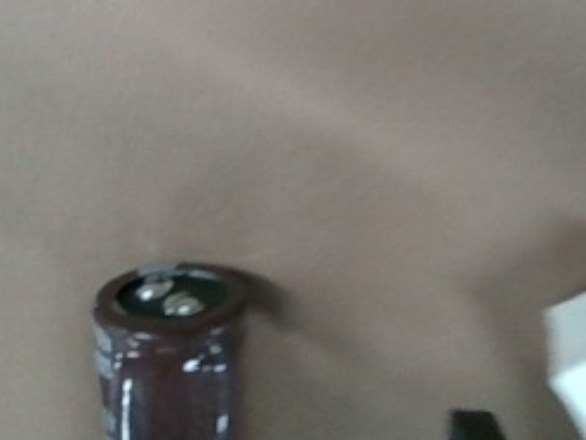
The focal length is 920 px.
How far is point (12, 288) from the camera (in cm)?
19.5
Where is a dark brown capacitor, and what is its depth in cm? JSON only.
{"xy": [168, 318], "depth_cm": 16.7}
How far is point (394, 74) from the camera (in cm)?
16.7
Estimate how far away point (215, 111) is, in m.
0.175
